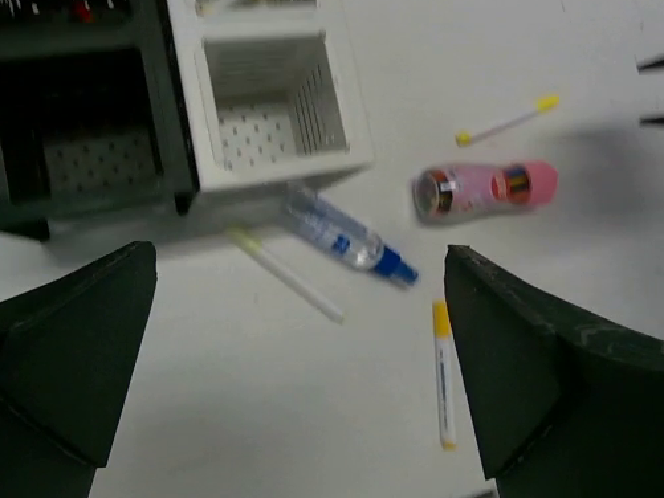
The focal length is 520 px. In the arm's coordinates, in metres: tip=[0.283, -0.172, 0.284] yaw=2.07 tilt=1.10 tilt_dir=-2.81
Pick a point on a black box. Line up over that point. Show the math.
Black box: pixel (61, 36)
Spot straight below the gripper: (201, 280)
Error right in the picture ~ -0.092 m
Error up in the picture ~ 0.123 m
Picture right, in the arm's axes = (cos(yaw), sin(yaw)) = (cos(2.07), sin(2.07)) = (-0.479, 0.878)
Picture up, in the arm's axes = (-sin(yaw), cos(yaw)) = (-0.878, -0.479)
Move = error right * picture right + error up * picture up = -0.092 * (-0.479, 0.878) + 0.123 * (-0.878, -0.479) = (-0.064, -0.140) m
New position = tip + move = (0.283, -0.172) + (-0.064, -0.140) = (0.219, -0.312) m
Length of the move = sqrt((-0.064)**2 + (-0.140)**2) = 0.154 m
Lined up before the move (within 0.02 m)? 0.154 >= 0.02, so no
